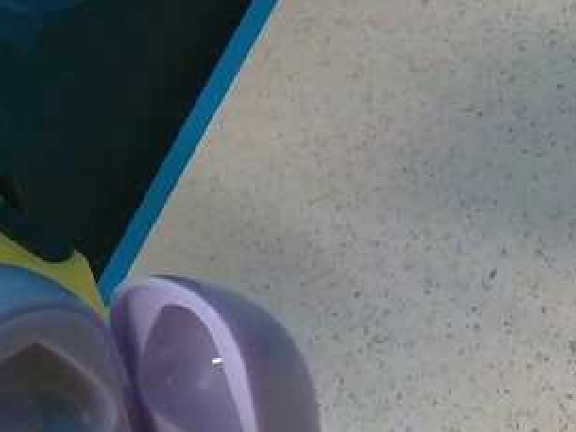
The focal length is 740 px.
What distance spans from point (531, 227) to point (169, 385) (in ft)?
0.95

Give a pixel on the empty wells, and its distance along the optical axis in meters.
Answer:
[23, 429], 0.084 meters

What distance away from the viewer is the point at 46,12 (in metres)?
0.69

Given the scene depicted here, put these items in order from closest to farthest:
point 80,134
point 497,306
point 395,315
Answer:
1. point 497,306
2. point 395,315
3. point 80,134

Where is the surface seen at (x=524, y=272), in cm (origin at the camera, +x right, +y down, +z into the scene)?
(11.2, 2.7, 34.1)

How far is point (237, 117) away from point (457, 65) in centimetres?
25.2

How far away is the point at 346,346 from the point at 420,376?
0.06 m

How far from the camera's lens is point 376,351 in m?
0.39

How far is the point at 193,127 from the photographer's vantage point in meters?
0.74

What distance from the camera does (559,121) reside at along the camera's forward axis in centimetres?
36.8

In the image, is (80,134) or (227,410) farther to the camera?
(80,134)

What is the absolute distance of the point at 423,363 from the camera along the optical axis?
0.36m

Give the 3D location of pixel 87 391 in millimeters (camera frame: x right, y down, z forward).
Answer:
(-23, 21, 87)

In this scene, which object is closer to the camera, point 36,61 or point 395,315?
point 395,315

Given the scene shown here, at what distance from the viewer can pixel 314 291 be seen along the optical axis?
1.510 ft

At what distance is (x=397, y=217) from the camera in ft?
1.41

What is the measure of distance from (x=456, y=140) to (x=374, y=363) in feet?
0.45

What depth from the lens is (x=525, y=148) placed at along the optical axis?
1.237 feet
